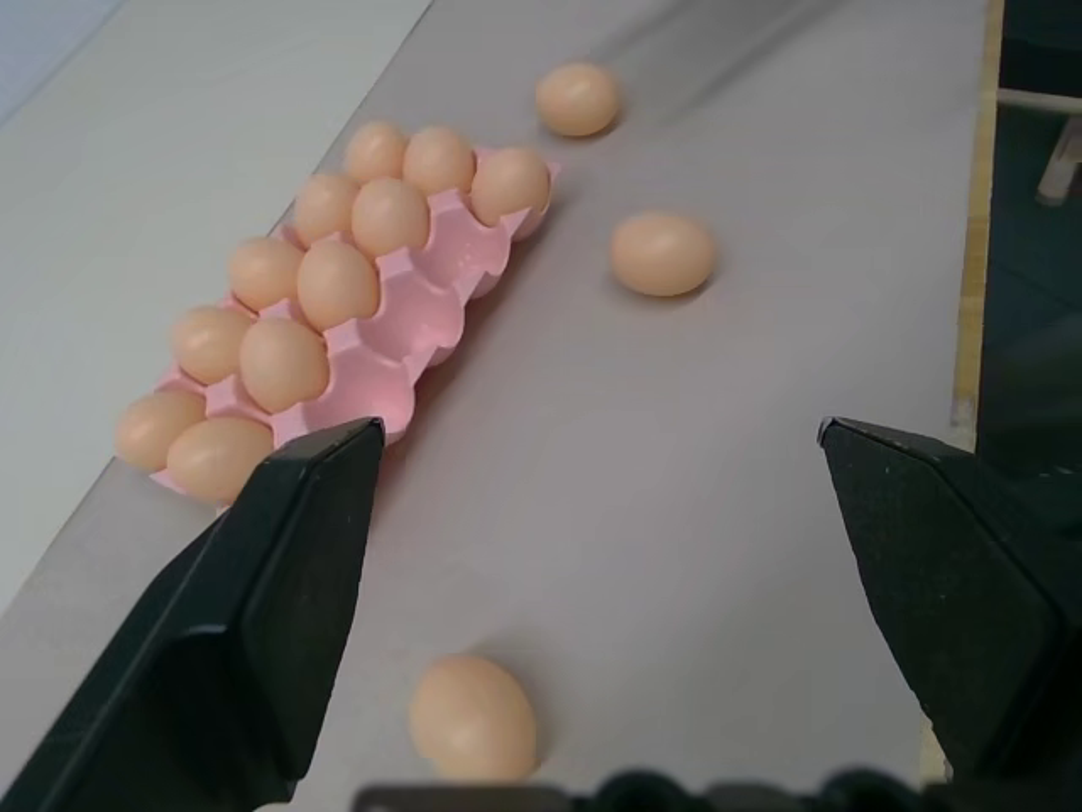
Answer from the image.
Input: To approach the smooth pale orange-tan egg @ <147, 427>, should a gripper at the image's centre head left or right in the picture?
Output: left
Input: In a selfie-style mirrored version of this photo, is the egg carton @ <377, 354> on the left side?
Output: no
